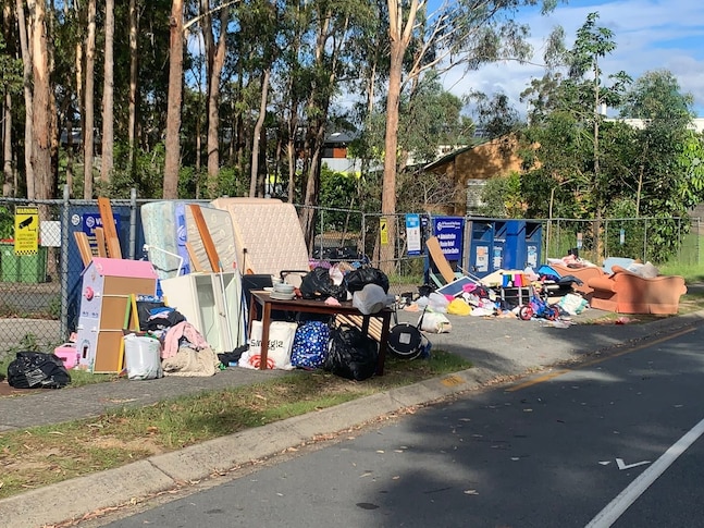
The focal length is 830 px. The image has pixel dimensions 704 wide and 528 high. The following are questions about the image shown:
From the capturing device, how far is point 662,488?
5.94m

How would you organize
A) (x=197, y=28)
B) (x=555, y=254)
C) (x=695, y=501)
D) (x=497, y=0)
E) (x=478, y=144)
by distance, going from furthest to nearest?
(x=478, y=144) > (x=197, y=28) > (x=497, y=0) > (x=555, y=254) > (x=695, y=501)

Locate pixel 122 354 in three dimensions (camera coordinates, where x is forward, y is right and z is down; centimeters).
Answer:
(946, -259, 102)

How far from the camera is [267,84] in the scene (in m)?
39.9

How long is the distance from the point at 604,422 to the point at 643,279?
420 inches

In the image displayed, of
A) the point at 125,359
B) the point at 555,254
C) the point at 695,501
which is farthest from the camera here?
the point at 555,254

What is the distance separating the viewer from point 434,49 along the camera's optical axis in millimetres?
39599

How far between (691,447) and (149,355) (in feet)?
18.1

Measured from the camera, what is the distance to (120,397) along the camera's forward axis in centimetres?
810

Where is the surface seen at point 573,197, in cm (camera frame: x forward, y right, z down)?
(3750, 1006, -301)

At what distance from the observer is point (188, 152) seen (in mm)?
55105

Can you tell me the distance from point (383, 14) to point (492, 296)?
23406mm

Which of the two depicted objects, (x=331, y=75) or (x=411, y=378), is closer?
(x=411, y=378)

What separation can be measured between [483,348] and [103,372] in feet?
18.9

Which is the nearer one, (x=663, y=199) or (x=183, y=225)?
(x=183, y=225)

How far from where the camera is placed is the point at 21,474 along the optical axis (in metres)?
5.65

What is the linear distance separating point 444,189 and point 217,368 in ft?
112

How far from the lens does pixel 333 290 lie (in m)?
10.3

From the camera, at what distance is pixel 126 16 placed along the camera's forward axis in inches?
1673

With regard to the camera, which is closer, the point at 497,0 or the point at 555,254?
the point at 555,254

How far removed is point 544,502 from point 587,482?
605 mm

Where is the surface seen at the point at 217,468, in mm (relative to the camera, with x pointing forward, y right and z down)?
(6474, -1043, 1582)

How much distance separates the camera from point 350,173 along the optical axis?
206 feet
